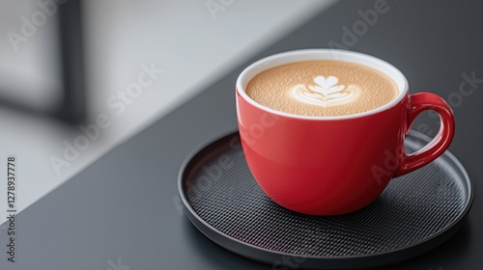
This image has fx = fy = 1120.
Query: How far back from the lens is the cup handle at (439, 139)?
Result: Roughly 0.637 metres.
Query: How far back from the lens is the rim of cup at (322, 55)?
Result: Roughly 0.678 metres.
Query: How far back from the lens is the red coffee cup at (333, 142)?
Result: Roughly 0.605 metres.
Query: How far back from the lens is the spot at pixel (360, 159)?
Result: Roughly 0.612 metres.
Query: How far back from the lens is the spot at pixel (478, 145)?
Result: Roughly 0.697 metres.
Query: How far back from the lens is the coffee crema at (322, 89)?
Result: Roughly 0.652 metres.
